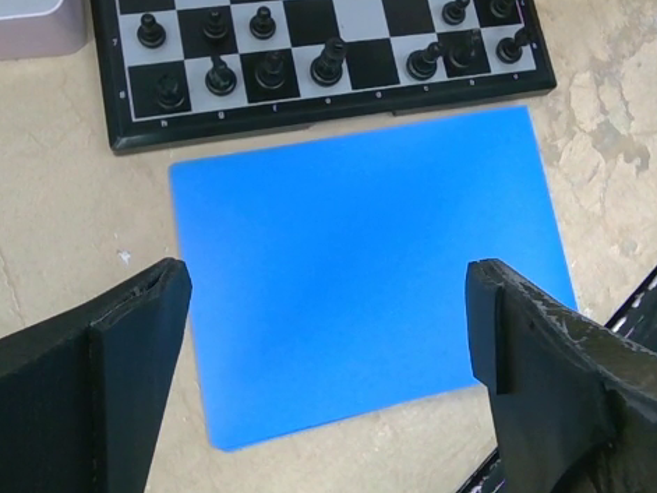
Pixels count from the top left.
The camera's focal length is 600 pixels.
- how far left-right is the black pawn located at (149, 34) relative to the hand
Roughly is fine.
- left 4 in
- Ignoring left-right and up-down, how far ahead of the fingers along the tool axis is the black pawn located at (149, 34)? Roughly is fine.
- roughly 8 in
- Check: the blue sheet located at (334, 229) lies to the left of the end effector? True or false?
- true
- How much further along its pointing direction must the tool tip go to reach the level of the blue sheet located at (334, 229)? Roughly is fine.
- roughly 5 in
